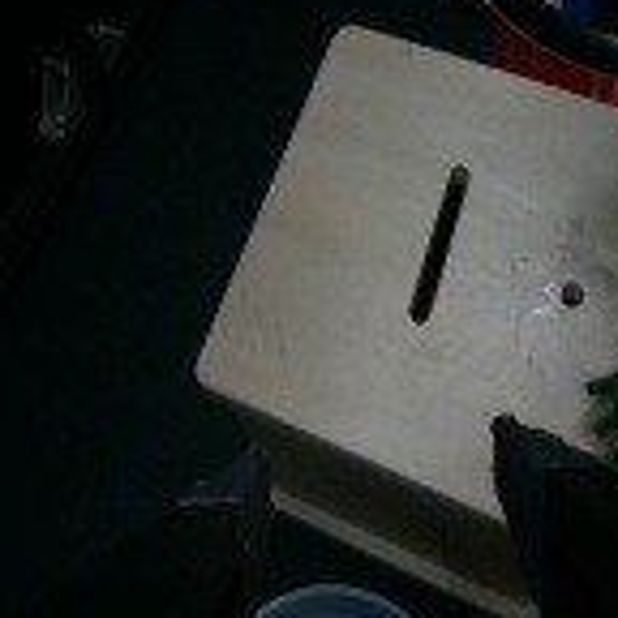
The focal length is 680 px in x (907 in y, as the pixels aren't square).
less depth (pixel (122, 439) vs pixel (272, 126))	pixel (122, 439)
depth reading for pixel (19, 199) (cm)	40.4
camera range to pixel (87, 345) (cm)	36.7
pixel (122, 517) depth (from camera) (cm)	33.0
